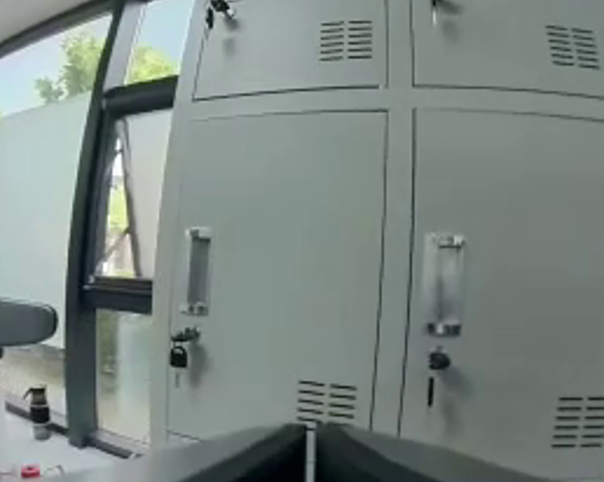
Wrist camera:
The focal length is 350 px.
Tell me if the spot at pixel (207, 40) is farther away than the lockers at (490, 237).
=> Yes.
